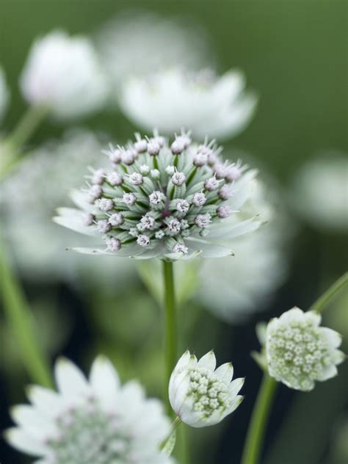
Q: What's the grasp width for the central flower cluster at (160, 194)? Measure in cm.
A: 2.7 centimetres.
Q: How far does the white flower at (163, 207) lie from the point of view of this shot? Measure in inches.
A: 6.8 inches.
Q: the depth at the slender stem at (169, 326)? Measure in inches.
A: 6.6 inches.
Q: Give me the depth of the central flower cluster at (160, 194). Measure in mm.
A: 170 millimetres.
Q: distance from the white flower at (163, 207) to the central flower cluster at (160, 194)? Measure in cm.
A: 0.3 centimetres.
